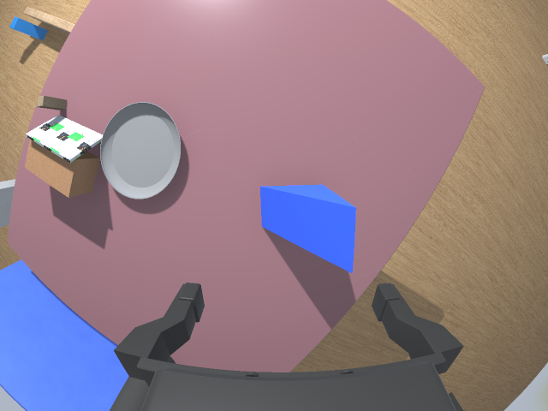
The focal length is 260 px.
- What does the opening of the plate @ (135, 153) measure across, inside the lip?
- 144 millimeters
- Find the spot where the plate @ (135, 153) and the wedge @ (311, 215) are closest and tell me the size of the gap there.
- 120 millimeters
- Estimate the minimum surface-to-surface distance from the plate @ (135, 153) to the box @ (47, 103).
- 127 millimeters
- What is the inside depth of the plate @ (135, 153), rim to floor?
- 12 millimeters
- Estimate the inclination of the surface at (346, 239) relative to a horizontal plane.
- 61 degrees
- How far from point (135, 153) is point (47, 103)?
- 202 millimeters
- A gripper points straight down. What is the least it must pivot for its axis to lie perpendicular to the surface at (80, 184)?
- 90 degrees
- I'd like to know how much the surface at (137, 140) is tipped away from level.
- 0 degrees
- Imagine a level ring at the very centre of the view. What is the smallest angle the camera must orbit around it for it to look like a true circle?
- 11 degrees
